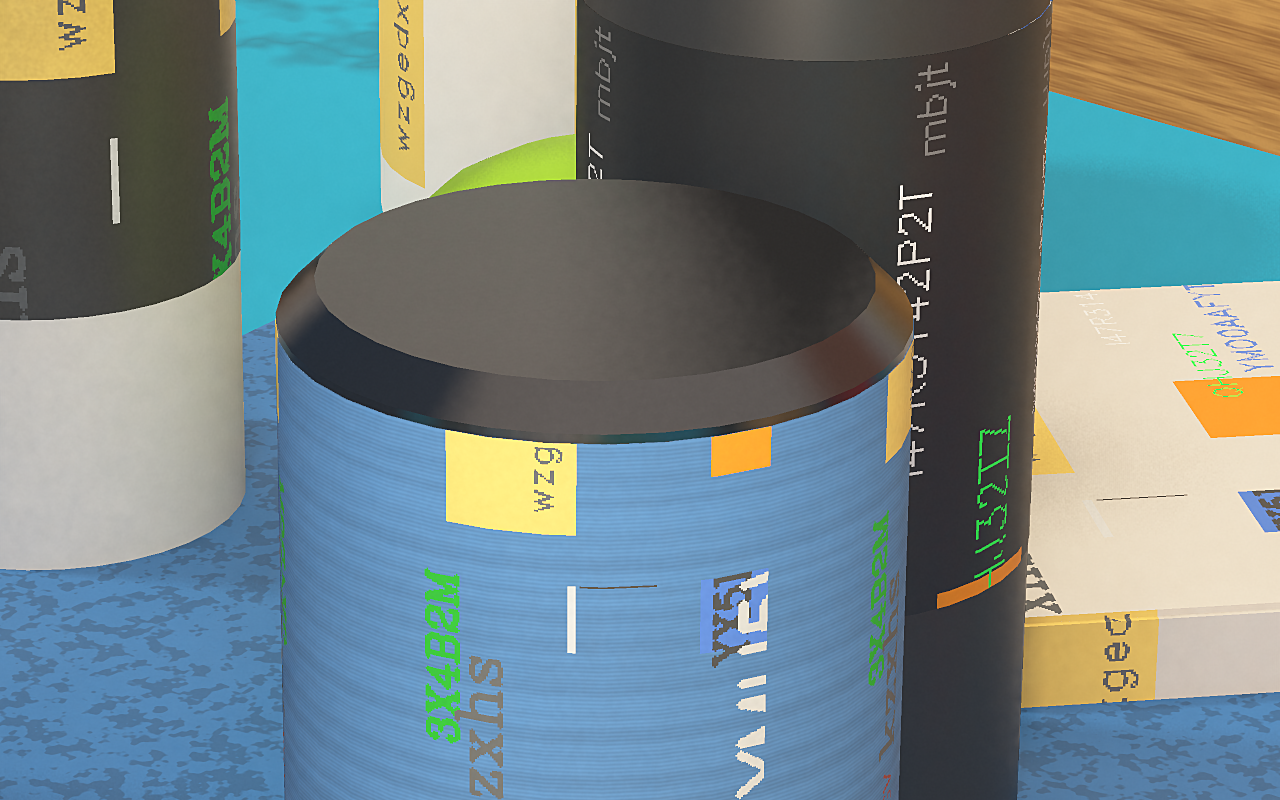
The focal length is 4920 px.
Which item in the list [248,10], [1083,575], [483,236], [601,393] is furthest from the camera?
[248,10]

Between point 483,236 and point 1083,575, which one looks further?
point 1083,575

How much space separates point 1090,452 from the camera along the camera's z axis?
0.742 m

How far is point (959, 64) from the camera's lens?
0.599m

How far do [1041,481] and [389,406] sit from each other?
26.2 cm

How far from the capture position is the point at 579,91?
622 millimetres

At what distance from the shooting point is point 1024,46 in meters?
0.608

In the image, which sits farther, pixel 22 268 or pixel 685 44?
pixel 22 268

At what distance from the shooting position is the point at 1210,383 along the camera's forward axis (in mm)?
768

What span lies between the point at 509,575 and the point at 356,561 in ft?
0.060

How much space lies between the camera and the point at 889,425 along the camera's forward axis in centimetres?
49.9

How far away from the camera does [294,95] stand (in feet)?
3.068

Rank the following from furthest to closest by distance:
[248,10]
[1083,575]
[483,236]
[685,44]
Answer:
[248,10] → [1083,575] → [685,44] → [483,236]

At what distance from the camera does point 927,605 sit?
2.054 ft

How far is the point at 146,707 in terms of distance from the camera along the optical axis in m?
0.689

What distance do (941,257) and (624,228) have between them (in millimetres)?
96

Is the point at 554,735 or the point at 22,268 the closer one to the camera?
the point at 554,735

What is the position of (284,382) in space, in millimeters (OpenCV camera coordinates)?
(-36, -2, 502)

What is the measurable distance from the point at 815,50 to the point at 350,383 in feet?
0.404

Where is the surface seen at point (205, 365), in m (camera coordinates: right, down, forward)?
(-0.065, -0.005, 0.735)

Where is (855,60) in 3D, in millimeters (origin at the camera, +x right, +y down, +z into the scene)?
(26, -41, 594)

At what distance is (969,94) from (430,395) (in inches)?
5.45

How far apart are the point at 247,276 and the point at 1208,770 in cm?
23.7
